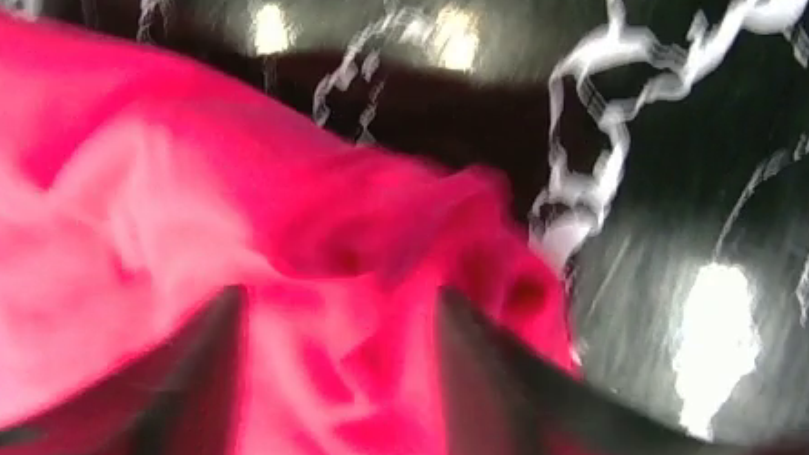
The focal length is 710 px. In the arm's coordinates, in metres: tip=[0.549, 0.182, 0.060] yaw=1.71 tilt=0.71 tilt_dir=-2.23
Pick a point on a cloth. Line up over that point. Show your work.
Cloth: at (91, 181)
Where the gripper would land: (338, 299)
Gap right in the image ≈ -0.075 m
Gap up in the image ≈ 0.013 m
Image right, in the arm's axes = (cos(yaw), sin(yaw)) = (cos(1.71), sin(1.71)) = (-0.139, 0.990)
Image up, in the arm's axes = (-sin(yaw), cos(yaw)) = (-0.990, -0.139)
Move = gap right · image right + gap up · image up = -0.075 · (-0.139, 0.990) + 0.013 · (-0.990, -0.139) = (-0.002, -0.076) m
Goal = tip + move = (0.549, 0.182) + (-0.002, -0.076) = (0.547, 0.106) m
Length of the move = √((-0.002)² + (-0.076)²) = 0.076 m
Lined up before the move (within 0.02 m)? 0.076 ≥ 0.02, so no
